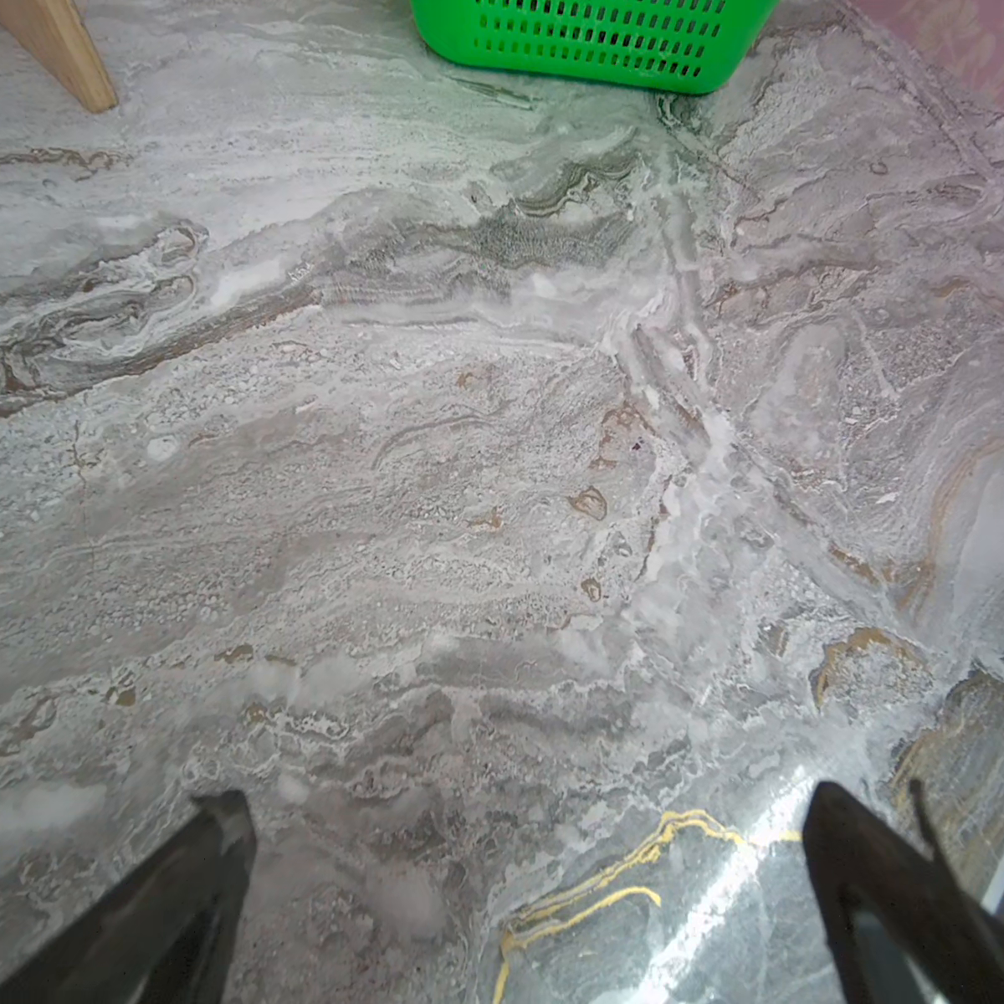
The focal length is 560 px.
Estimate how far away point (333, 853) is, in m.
0.172
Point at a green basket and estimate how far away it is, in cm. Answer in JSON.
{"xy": [647, 43], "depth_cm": 32.6}
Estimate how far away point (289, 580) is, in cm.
20.2
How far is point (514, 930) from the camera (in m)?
0.171
